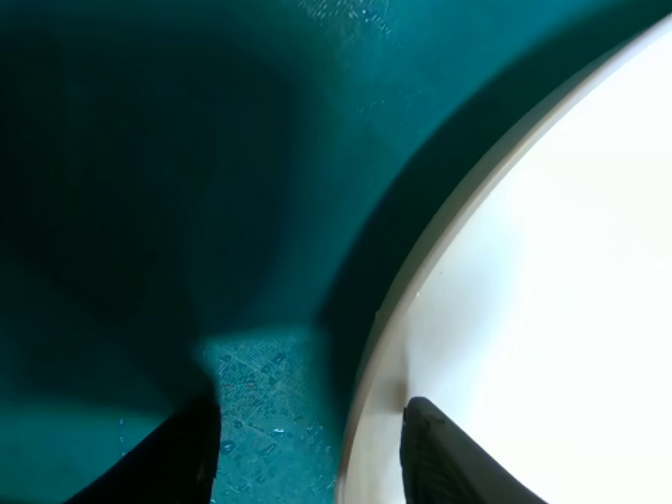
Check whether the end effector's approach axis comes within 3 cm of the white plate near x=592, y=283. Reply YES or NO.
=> NO
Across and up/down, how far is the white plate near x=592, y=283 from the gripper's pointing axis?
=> right by 6.0 cm; up by 2.5 cm
